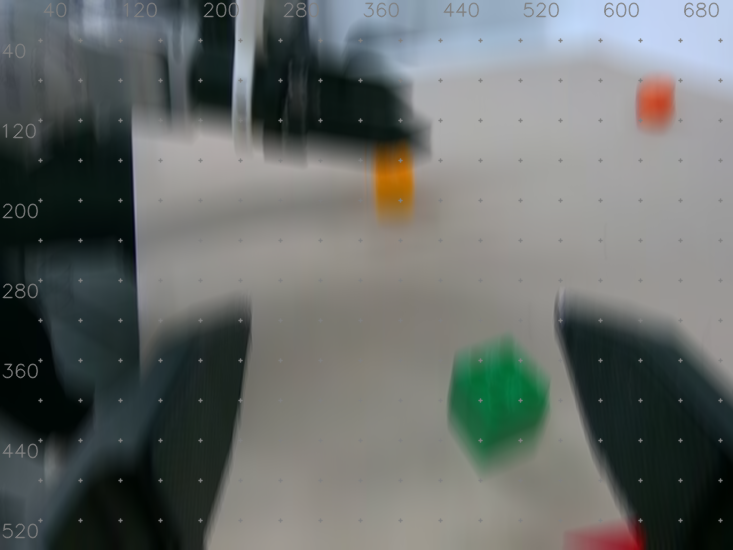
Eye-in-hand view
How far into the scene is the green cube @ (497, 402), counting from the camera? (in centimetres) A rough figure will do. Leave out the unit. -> 19
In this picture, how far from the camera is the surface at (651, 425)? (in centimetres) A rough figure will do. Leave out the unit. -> 7
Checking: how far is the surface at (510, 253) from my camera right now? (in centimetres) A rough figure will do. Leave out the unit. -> 33
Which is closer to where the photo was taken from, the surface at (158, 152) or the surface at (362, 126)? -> surface at (362, 126)
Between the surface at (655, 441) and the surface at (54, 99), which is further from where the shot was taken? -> surface at (54, 99)
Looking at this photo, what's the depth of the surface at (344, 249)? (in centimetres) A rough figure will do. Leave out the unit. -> 33
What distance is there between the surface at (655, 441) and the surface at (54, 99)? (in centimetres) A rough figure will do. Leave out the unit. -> 28
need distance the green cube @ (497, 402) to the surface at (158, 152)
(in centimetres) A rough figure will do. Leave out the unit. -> 44
